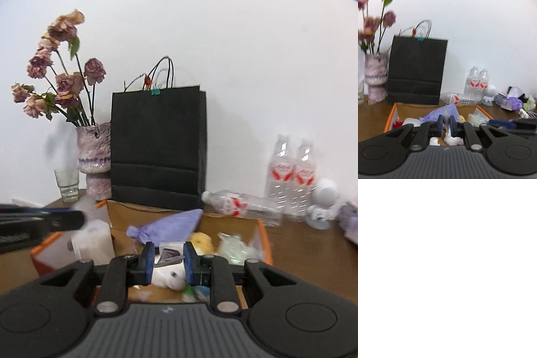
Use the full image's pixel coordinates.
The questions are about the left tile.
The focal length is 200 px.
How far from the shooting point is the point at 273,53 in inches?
17.73

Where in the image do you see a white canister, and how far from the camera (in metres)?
(92, 242), 0.278 metres

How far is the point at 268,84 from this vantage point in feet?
1.586

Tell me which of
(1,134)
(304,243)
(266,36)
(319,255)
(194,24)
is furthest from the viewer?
(1,134)

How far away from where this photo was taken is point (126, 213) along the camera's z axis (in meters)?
0.433

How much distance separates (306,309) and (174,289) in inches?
9.91

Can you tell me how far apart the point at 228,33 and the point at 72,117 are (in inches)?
20.81

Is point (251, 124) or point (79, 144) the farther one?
point (79, 144)

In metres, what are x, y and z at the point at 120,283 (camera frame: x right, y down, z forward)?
(-0.021, 0.038, 0.067)

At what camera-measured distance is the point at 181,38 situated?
20.32 inches

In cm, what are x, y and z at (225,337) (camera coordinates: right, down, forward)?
(1.3, 4.0, 4.0)

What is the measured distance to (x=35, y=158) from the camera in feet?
2.790

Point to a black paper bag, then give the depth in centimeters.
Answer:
(158,145), 51.0 centimeters

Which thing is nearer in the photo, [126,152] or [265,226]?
[265,226]

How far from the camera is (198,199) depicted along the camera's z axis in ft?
1.681

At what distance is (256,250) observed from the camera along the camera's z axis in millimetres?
293

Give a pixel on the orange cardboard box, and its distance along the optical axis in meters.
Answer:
(265, 237), 0.304 meters

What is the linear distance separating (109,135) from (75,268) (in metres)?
0.563

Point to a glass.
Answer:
[67,183]

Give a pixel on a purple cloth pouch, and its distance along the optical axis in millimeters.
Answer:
[170, 226], 358 millimeters

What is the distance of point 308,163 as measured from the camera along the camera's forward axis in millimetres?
460

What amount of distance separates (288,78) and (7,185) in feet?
5.273

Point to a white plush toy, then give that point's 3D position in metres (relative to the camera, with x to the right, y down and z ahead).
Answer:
(168, 276), at (-0.015, 0.138, 0.269)
